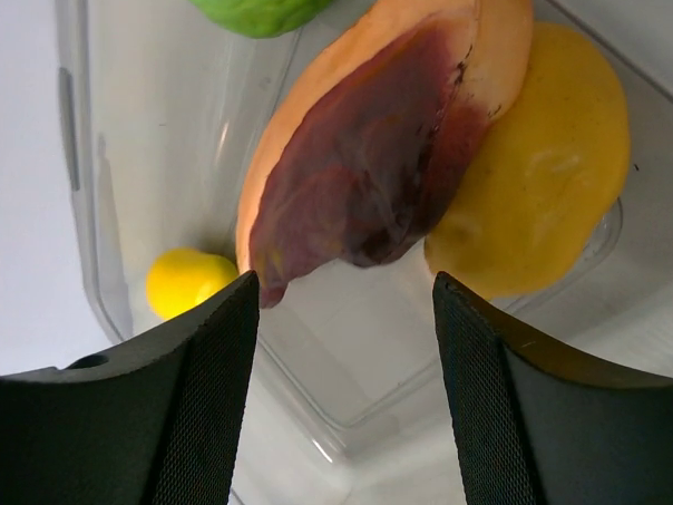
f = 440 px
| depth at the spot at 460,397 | 11.4 cm. |
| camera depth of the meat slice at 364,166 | 14.7 cm. |
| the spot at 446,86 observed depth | 12.2 cm. |
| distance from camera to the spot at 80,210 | 44.1 cm. |
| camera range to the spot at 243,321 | 12.5 cm. |
